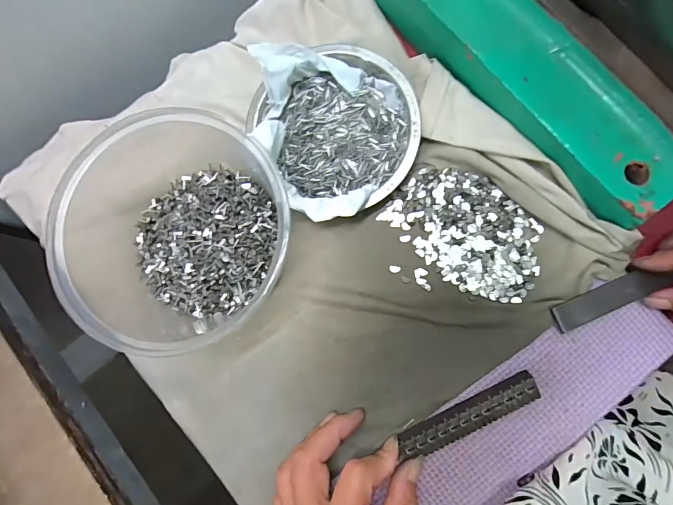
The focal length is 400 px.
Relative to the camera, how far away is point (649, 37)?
21.3 cm

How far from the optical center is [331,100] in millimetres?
302

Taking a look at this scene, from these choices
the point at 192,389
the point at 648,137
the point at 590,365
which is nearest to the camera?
the point at 648,137

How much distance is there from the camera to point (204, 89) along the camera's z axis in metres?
0.33

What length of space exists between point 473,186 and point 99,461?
0.32 meters

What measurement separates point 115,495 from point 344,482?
0.509 ft

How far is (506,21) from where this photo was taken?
0.25m

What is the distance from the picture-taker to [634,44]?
223 millimetres

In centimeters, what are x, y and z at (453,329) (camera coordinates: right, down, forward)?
(8.1, 5.3, 27.1)

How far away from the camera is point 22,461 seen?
274 millimetres

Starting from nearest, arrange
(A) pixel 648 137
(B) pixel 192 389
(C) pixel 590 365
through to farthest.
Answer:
(A) pixel 648 137
(C) pixel 590 365
(B) pixel 192 389

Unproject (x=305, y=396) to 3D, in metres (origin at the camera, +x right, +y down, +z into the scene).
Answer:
(-0.021, 0.100, 0.280)

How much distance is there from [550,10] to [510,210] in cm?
12.6

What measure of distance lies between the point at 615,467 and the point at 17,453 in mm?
407

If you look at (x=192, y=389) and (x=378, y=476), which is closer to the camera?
(x=378, y=476)

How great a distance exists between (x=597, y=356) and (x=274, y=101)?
288 mm

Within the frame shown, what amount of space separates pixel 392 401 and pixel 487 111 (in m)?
0.21

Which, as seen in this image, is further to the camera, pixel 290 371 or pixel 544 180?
pixel 290 371

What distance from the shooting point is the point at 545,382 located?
0.26 m

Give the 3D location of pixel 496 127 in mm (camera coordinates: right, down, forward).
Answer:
(111, -86, 268)

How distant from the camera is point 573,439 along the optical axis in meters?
0.26

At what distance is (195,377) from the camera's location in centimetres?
30.1

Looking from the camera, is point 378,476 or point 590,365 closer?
point 378,476
